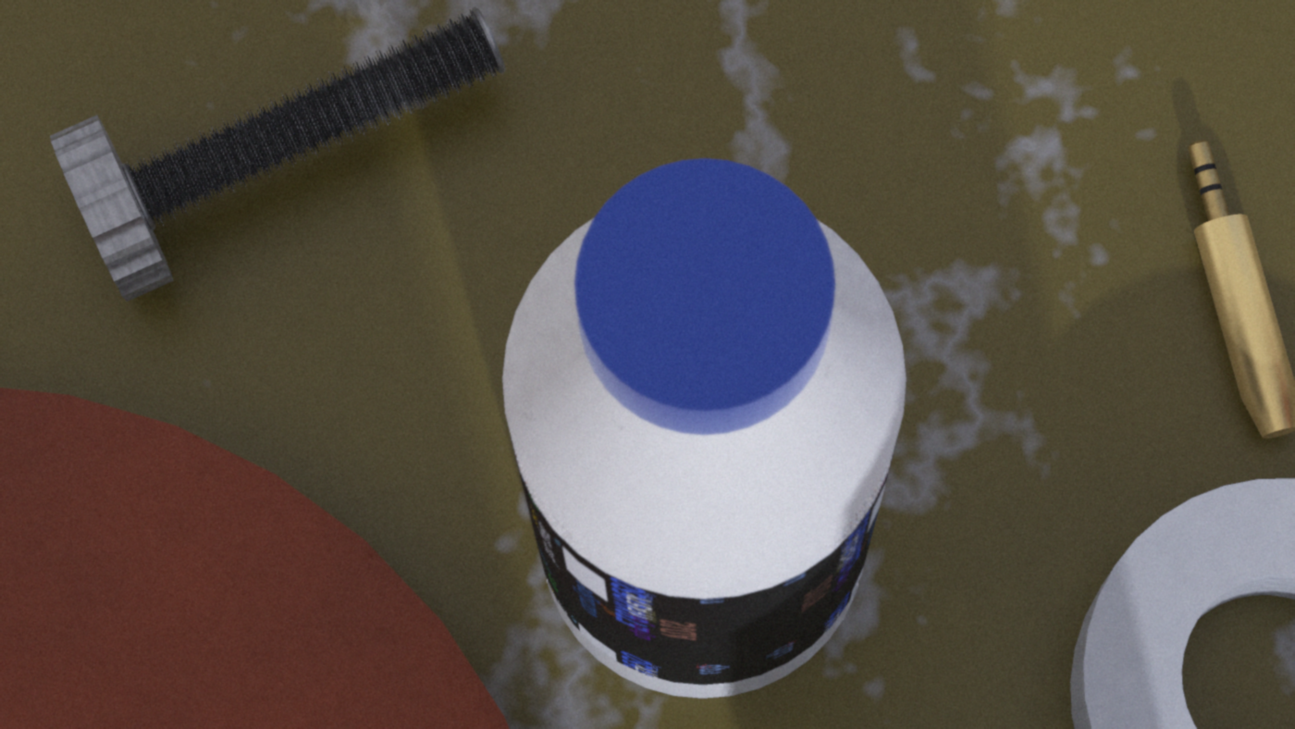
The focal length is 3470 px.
the surface at (707,643)/the bottle @ (704,426) farther from lens - The surface at (707,643)
the plug @ (1243,304) z-depth - 55.0 cm
viewer distance to the bolt @ (254,144) - 54.9 cm
less depth (the surface at (514,349) vs the surface at (867,255)) - The surface at (514,349)
farther item, the surface at (837,287) vs the surface at (886,289) - The surface at (886,289)
camera depth of the surface at (176,427) - 53.8 cm
the surface at (139,240) range from camera - 53.9 cm
